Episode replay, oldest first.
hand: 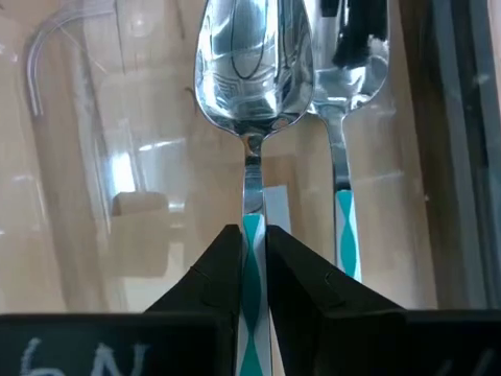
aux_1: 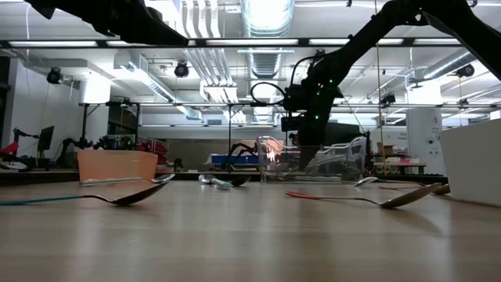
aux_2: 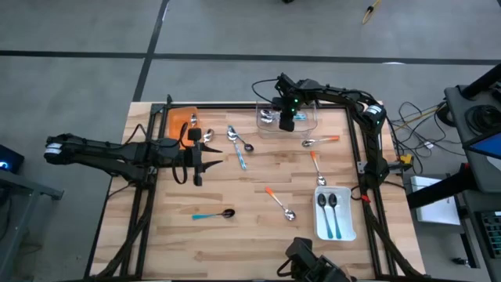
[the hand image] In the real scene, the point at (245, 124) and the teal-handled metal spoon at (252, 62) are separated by 0.02m, point to point.
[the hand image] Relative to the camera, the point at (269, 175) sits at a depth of 0.14m.
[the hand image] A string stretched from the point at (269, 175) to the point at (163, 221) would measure 0.05m.
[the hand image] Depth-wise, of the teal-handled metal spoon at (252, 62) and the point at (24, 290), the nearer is the teal-handled metal spoon at (252, 62).
